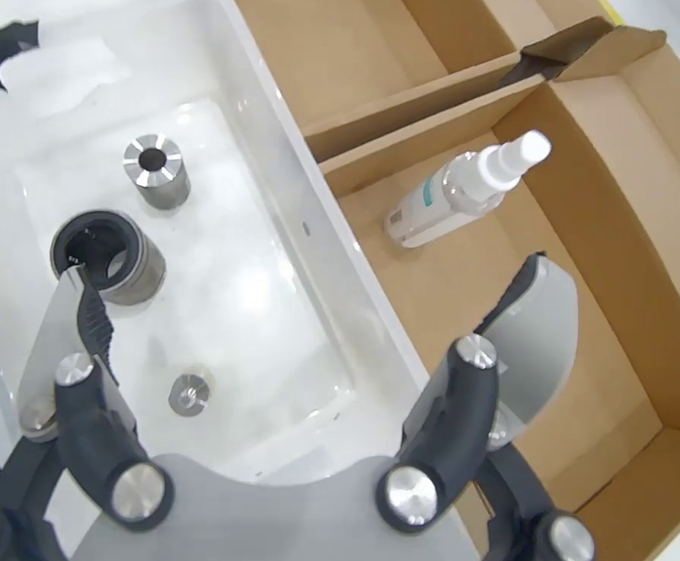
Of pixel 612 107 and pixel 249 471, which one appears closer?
pixel 249 471

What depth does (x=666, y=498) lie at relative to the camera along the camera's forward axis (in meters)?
0.279

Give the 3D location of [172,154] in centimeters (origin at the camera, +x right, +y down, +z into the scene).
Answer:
(-11.2, -8.3, 22.3)

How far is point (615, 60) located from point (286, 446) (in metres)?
0.445

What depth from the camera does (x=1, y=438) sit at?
0.468ft

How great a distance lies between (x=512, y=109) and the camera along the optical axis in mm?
317

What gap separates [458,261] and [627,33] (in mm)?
230

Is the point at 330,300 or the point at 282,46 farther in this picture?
the point at 282,46

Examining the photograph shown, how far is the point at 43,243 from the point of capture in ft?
0.779

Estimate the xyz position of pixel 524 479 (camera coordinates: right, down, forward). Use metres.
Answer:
(0.041, 0.045, 0.090)

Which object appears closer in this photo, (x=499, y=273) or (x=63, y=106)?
(x=63, y=106)

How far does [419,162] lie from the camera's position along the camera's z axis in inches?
12.62

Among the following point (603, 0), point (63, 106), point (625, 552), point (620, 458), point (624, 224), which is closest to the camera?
point (63, 106)

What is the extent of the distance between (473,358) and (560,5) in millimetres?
513

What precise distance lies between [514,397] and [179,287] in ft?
0.766

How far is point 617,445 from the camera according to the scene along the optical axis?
0.328 metres

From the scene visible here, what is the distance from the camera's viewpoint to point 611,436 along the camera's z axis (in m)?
0.328

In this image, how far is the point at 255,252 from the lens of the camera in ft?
0.915

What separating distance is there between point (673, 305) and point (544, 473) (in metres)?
0.162

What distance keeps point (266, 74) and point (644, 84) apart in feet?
1.419

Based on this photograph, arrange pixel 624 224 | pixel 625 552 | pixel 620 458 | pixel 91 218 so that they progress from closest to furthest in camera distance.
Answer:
pixel 91 218
pixel 625 552
pixel 624 224
pixel 620 458

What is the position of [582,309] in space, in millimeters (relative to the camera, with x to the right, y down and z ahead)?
(209, 25, 339)

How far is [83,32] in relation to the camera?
17.7 cm
